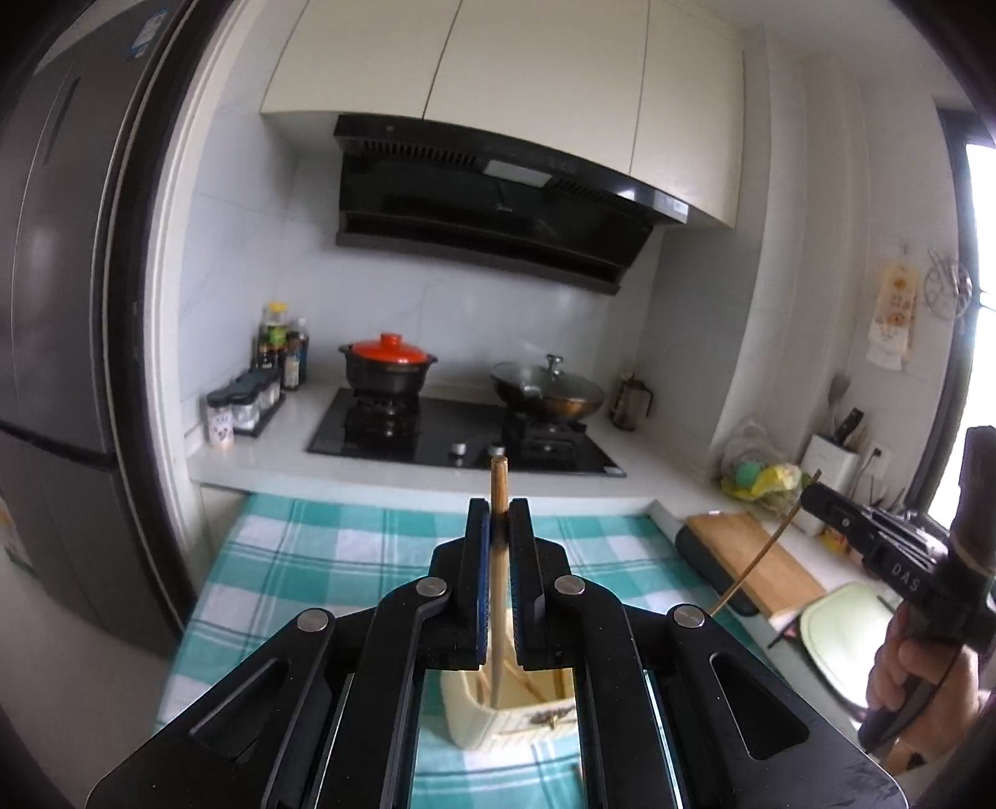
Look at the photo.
Prompt: What size is the pot near [551, 394] along its longest edge?
Response: 299mm.

Prompt: Which of these is closer to the viewer: the wooden cutting board or the pot near [551, 394]?
Response: The wooden cutting board.

